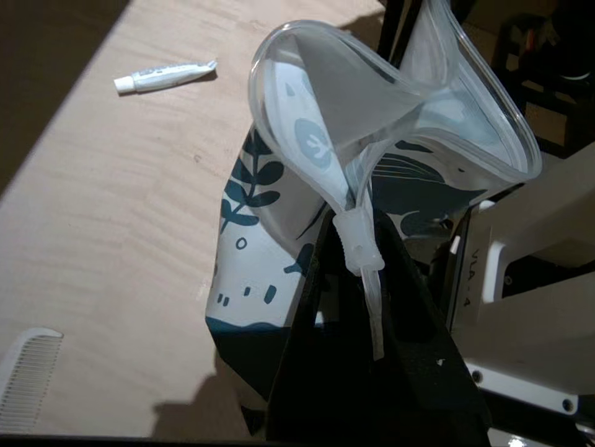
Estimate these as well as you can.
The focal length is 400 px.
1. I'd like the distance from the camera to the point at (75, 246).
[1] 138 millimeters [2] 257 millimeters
2
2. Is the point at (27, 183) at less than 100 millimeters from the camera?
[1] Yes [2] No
2
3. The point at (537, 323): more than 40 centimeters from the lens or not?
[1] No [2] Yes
1
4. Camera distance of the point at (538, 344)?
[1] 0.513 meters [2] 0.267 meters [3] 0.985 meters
2
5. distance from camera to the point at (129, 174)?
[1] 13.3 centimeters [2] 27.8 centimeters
2
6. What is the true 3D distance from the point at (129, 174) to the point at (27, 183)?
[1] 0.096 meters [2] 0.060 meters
2
